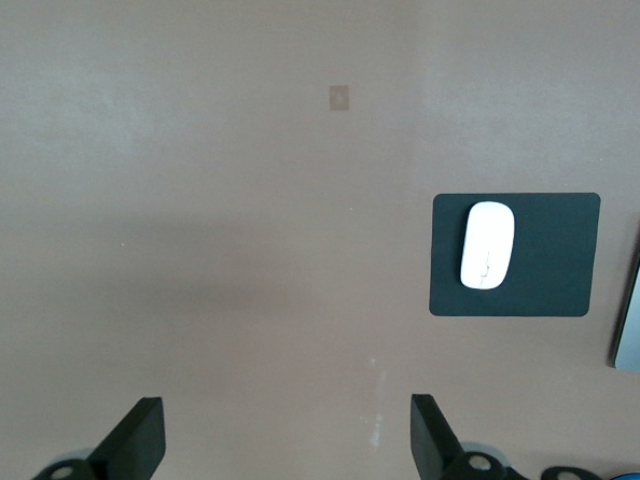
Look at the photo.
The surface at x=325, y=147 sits 53 cm from the camera.
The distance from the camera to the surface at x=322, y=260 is 55 cm.
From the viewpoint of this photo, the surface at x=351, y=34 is 51 cm away.
